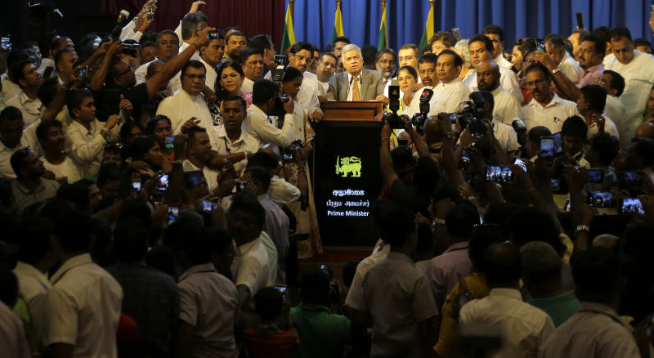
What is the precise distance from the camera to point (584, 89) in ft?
22.0

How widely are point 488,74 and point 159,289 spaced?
13.6ft

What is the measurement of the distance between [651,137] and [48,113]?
380 cm

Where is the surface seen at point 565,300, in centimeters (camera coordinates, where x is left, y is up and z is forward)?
(-90, -46, 356)

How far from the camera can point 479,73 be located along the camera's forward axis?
24.0ft

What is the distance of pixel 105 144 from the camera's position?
615cm

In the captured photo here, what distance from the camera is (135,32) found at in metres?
9.47

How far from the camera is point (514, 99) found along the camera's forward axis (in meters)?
7.34

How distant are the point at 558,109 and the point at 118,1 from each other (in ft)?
27.0

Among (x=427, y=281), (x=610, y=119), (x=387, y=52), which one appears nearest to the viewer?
(x=427, y=281)

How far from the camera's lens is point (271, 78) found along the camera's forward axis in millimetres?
8559

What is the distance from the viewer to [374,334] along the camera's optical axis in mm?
4250

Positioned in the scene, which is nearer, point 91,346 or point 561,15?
point 91,346

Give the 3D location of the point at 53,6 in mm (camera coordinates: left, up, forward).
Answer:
(3464, 2191, 12039)

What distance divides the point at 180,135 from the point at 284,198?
1.16 meters

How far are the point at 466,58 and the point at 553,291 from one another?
6.43m

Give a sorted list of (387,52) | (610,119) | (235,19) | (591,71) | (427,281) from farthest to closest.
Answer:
(235,19), (387,52), (591,71), (610,119), (427,281)

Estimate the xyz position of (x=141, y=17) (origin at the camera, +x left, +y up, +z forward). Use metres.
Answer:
(1.79, 1.57, 9.20)

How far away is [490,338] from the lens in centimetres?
160

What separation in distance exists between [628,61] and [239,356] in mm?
5518

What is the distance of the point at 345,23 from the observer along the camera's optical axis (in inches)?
564

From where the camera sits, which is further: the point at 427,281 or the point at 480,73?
the point at 480,73

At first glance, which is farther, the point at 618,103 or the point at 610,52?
the point at 610,52
